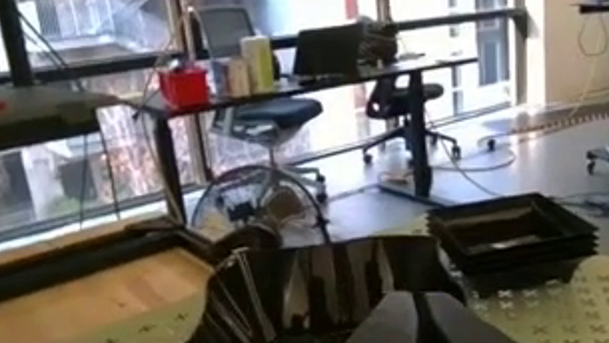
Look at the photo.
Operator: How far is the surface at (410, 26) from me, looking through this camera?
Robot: 4.70 m
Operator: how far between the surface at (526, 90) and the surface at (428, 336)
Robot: 5.43 m
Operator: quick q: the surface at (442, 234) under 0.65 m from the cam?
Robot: yes
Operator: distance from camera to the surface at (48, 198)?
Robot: 3.64 m
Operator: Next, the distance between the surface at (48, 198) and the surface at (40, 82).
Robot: 0.63 m
